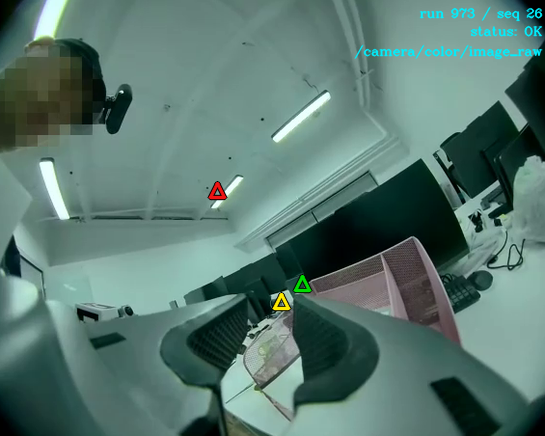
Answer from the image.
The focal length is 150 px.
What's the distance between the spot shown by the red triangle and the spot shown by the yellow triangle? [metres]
3.19

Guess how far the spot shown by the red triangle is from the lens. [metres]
3.59

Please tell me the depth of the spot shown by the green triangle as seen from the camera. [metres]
0.68

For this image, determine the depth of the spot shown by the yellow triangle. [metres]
1.16

